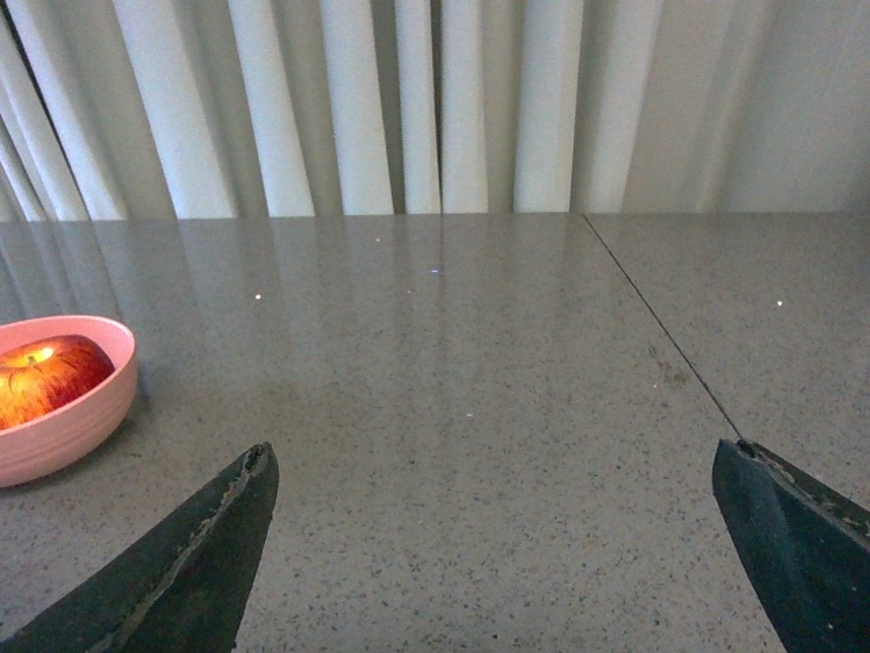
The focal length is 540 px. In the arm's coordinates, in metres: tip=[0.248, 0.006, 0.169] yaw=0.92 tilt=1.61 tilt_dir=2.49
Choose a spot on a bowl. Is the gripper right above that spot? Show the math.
Bowl: pixel (68, 416)
Spot straight below the gripper: below the image
Gap right in the image: about -0.201 m
Gap up in the image: about 0.147 m
Image right, in the arm's axes = (cos(yaw), sin(yaw)) = (cos(0.92), sin(0.92)) = (0.606, 0.796)
Image up, in the arm's axes = (-sin(yaw), cos(yaw)) = (-0.796, 0.606)
Move = gap right * image right + gap up * image up = -0.201 * (0.606, 0.796) + 0.147 * (-0.796, 0.606) = (-0.239, -0.071) m
Goal = tip + move = (0.248, 0.006) + (-0.239, -0.071) = (0.009, -0.065) m
Length of the move = sqrt((-0.239)^2 + (-0.071)^2) = 0.249 m
Lined up (within 0.02 m)? 0.249 >= 0.02, so no
